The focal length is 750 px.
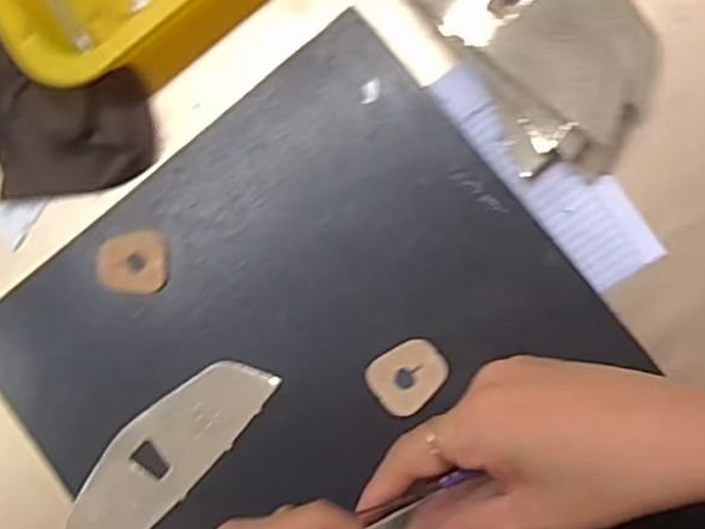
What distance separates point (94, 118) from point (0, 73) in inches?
2.67

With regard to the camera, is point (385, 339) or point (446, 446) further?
point (385, 339)

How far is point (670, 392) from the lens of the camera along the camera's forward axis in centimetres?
26.5

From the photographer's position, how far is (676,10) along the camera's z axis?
42.4cm

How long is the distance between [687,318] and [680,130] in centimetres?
10.3

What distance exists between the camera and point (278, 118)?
0.430m

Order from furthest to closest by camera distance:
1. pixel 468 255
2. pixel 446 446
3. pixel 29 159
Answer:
pixel 29 159 → pixel 468 255 → pixel 446 446

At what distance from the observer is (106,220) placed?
44.0 centimetres

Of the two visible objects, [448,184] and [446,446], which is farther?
[448,184]

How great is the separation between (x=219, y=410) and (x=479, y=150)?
0.671 feet

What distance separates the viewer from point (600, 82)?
0.386m

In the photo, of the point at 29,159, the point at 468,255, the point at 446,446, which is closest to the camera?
the point at 446,446

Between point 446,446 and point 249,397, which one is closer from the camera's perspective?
point 446,446

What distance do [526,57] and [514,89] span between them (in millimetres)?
17

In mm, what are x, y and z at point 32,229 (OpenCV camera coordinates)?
(-196, -21, 465)

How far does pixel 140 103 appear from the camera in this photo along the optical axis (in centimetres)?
45.4

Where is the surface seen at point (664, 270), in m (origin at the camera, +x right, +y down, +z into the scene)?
(0.171, 0.004, 0.415)

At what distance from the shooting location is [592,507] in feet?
0.875

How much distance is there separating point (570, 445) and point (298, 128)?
0.239 metres

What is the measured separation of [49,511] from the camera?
1.506 ft

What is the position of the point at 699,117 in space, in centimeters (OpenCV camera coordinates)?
(18.8, -7.9, 42.0)

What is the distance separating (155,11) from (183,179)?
0.295 ft

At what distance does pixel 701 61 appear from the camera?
42.2 centimetres
